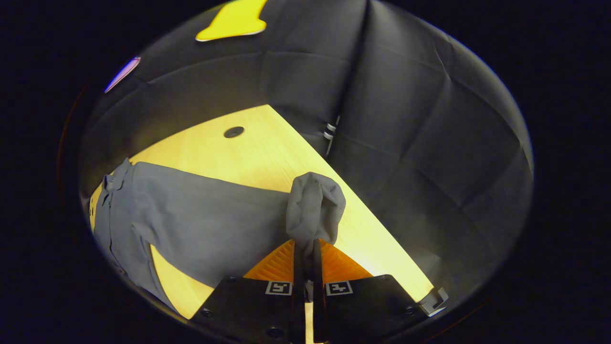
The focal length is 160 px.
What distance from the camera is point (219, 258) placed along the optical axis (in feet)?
0.454

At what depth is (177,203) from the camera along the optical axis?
0.609ft

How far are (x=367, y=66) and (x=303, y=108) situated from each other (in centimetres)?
28.4

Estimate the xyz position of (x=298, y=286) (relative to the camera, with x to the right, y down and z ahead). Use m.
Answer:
(-0.005, 0.070, 0.065)

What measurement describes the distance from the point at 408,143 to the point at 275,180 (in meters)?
0.428

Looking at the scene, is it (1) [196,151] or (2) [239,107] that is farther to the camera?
(2) [239,107]

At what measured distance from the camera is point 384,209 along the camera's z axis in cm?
55.5

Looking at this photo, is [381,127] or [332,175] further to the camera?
[381,127]

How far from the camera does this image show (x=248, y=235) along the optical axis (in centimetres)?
16.7

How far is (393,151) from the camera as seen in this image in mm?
448

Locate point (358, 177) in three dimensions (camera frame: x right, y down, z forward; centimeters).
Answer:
(20.6, 0.8, 57.9)

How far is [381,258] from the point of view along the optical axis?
0.156 meters

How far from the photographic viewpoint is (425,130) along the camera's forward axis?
0.346 metres

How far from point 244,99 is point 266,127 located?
0.538 feet

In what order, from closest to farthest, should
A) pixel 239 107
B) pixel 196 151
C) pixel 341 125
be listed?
pixel 196 151
pixel 239 107
pixel 341 125

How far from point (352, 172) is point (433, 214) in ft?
1.266

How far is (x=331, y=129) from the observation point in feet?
1.958

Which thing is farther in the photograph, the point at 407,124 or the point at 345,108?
the point at 345,108

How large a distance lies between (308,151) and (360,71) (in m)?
0.371

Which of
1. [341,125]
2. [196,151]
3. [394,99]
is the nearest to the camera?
[196,151]

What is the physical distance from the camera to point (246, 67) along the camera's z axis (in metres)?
0.281

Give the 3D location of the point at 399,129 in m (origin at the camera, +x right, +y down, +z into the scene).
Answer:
(0.295, -0.166, 0.399)

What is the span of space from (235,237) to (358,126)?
0.496 m
